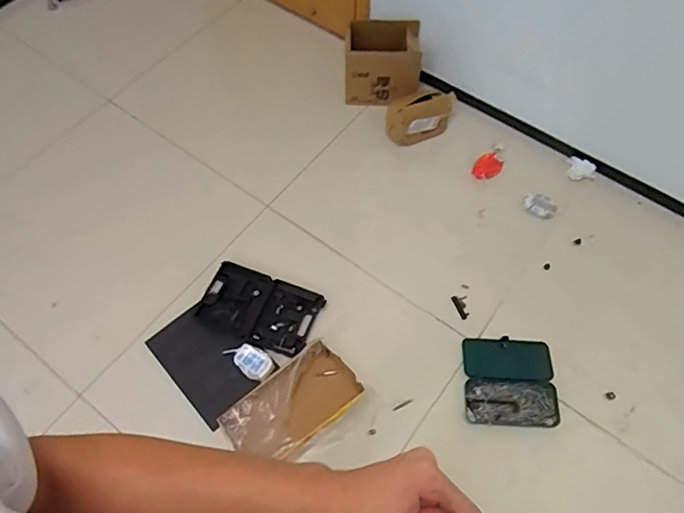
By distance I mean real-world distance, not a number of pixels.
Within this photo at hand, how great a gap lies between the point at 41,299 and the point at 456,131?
4.862 feet

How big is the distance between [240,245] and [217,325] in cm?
27.9

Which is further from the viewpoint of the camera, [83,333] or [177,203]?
[177,203]

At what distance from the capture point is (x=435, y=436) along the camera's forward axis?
1427mm

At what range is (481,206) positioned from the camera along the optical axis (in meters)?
1.786

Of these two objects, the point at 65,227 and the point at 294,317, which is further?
the point at 65,227

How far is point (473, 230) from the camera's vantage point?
1754mm

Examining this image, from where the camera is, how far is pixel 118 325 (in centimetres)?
156.9

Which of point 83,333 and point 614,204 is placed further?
point 614,204

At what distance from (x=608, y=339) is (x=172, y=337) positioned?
4.363ft

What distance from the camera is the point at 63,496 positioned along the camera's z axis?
363mm

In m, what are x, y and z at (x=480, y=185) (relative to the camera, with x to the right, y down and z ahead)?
(0.470, -0.240, 1.802)

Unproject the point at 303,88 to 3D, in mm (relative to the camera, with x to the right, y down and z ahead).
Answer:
(-150, -654, 2057)

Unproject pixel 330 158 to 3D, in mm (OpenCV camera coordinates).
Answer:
(-41, -350, 1886)

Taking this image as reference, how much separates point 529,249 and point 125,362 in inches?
50.87

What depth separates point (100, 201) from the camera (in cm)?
178.4

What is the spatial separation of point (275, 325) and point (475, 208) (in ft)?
2.529

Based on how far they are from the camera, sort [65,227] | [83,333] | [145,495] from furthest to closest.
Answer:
[65,227], [83,333], [145,495]

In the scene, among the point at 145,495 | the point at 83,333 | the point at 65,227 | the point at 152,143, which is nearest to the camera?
the point at 145,495

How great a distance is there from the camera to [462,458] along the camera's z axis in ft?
4.593

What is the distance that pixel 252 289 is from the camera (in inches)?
63.47

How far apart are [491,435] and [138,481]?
121.7 centimetres

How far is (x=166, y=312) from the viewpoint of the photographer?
156.6 cm
